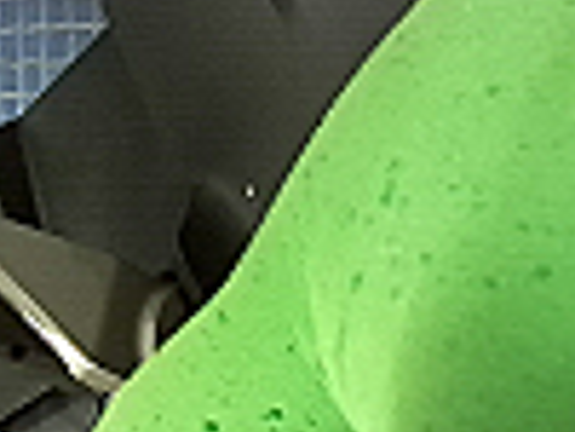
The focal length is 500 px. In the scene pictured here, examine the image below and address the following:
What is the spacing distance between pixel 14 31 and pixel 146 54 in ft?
1.774

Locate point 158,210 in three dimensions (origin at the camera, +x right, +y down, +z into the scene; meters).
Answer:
(-0.104, -0.004, 0.415)

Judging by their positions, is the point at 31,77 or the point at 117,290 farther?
the point at 31,77

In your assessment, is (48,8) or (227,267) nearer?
(227,267)

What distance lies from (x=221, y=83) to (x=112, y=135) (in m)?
0.143

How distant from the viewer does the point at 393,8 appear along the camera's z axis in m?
0.293

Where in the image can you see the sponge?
(537,227)

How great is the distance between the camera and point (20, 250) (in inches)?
10.75

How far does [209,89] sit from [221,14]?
50 mm

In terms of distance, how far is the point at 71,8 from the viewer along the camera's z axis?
0.746m

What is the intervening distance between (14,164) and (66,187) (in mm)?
67

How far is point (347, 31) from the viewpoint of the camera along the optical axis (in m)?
0.306

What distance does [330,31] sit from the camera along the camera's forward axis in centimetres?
31.1

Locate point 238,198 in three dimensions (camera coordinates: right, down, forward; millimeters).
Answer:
(-33, -12, 345)

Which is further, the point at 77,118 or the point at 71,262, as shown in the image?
the point at 77,118

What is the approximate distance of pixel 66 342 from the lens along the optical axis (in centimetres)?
26.1

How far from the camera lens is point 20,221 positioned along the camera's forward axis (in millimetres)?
476

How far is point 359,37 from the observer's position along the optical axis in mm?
303
